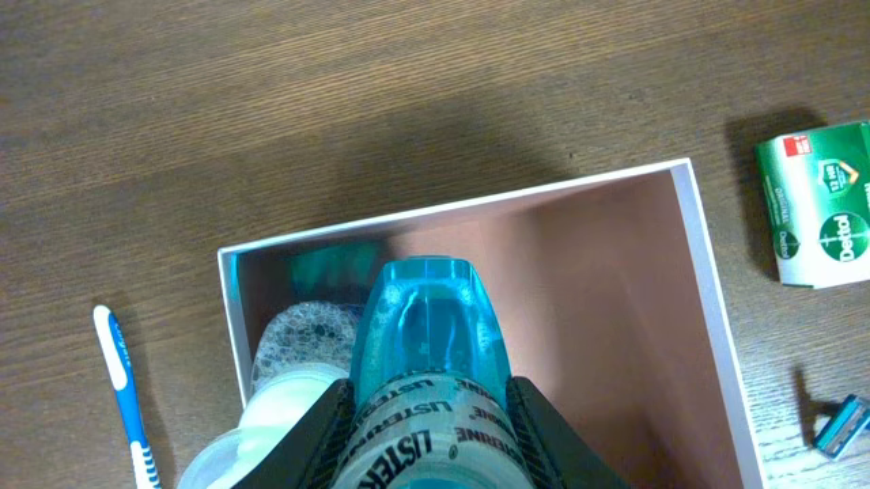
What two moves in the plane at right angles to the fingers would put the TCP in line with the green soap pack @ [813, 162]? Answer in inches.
right: 8.3 in, up: 0.3 in
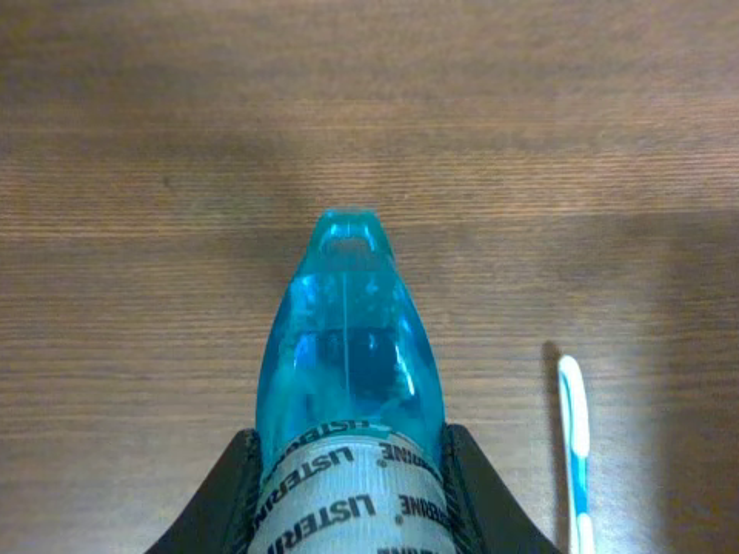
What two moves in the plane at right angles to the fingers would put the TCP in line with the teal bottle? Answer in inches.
left: 0.0 in, up: 0.6 in
